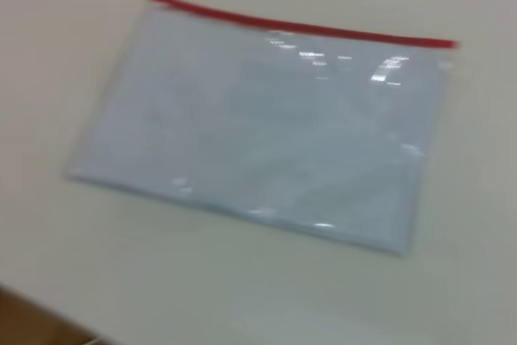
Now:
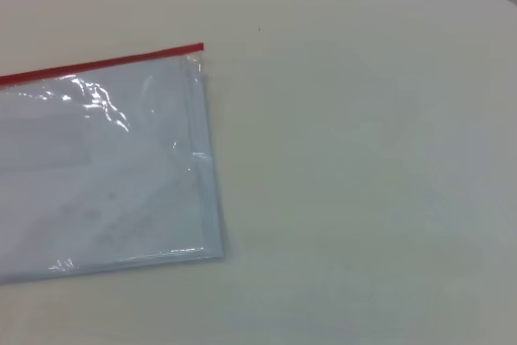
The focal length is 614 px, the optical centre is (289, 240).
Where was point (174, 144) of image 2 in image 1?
[396, 134]
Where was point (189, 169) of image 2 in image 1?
[402, 163]
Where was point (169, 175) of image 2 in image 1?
[381, 162]
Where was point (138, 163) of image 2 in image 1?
[356, 141]
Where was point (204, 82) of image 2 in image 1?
[444, 82]
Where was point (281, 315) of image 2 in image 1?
[443, 334]
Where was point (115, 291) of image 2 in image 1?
[300, 253]
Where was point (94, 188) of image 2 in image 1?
[311, 152]
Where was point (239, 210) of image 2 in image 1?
[435, 219]
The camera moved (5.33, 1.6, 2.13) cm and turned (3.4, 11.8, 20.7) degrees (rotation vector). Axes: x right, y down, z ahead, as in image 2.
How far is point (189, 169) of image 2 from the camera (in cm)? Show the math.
Match in image 1: (402, 163)
Lens distortion: small
Corrected for the turn = (402, 163) rotated by (-3.4, -11.8, -20.7) degrees = (249, 188)
Disparity in x = 249 − 189 = 60 px
Pixels from centre = 249 − 289 = -40 px
Depth = (focal length × move right − pixels from centre × move ahead) ÷ disparity = (614 × 5.33 − (-40) × 2.13) ÷ 60 = (3272.62 − (-85.2)) ÷ 60 = 3357.82 ÷ 60 = 56.0 cm
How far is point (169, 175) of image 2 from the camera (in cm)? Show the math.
Match in image 1: (381, 162)
Lens distortion: small
Corrected for the turn = (381, 162) rotated by (-3.4, -11.8, -20.7) degrees = (230, 194)
Disparity in x = 230 − 169 = 61 px
Pixels from centre = 230 − 289 = -59 px
Depth = (focal length × move right − pixels from centre × move ahead) ÷ disparity = (614 × 5.33 − (-59) × 2.13) ÷ 61 = (3272.62 − (-125.67)) ÷ 61 = 3398.29 ÷ 61 = 55.7 cm
